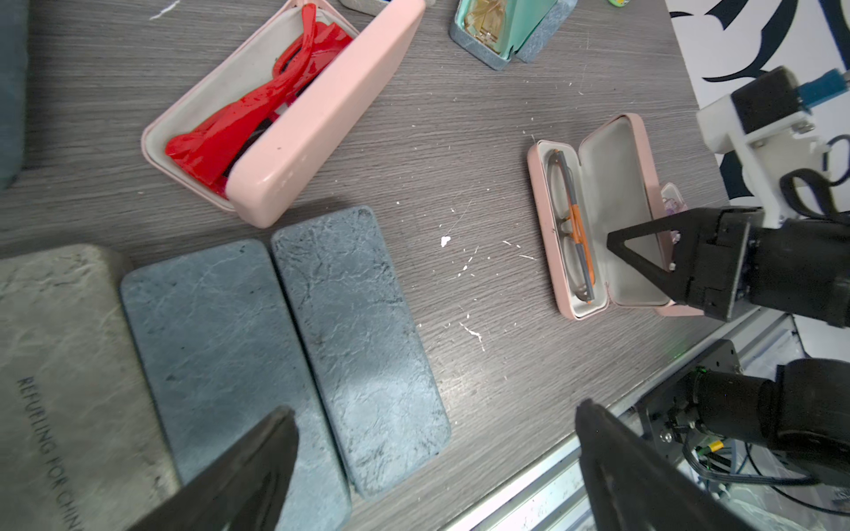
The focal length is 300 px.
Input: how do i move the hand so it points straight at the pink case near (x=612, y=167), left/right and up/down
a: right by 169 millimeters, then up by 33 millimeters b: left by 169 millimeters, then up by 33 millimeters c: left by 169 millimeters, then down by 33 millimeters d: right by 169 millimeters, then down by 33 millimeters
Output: a
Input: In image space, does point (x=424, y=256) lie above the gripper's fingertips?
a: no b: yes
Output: b
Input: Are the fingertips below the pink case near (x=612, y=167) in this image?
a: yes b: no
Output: a
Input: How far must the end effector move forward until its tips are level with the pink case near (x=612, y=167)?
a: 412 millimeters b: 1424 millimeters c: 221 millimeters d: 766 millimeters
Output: c
